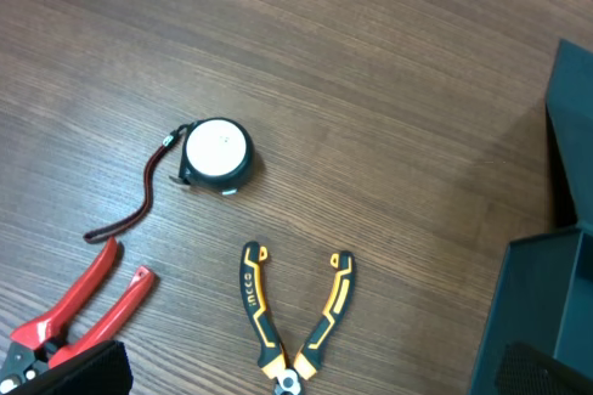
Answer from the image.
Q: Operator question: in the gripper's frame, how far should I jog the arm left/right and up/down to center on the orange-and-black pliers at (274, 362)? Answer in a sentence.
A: Shift 1.2 inches to the left and 5.9 inches down.
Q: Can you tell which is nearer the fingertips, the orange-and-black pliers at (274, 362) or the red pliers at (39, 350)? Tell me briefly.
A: Should be the orange-and-black pliers.
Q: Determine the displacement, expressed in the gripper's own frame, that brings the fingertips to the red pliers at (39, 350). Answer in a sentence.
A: In gripper coordinates, the offset from the fingertips to the red pliers at (39, 350) is 7.7 inches to the left, 5.2 inches down and 5.3 inches forward.
